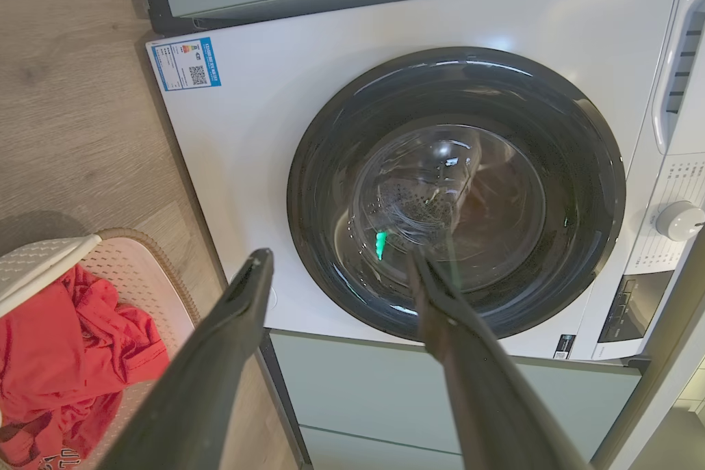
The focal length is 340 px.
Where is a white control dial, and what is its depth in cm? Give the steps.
Position in the image: (680, 219)
Opposite edges: (670, 239), (690, 202)
Span in the image = √((690 - 670)² + (239 - 202)²) = 42 px
Real span ≈ 5.4 cm
Distance = focal length × real span / span in the image = 340 × 5.4 / 42 = 43.7 cm
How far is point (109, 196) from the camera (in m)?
0.496
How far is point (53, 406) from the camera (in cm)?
35.8
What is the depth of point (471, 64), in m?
0.391
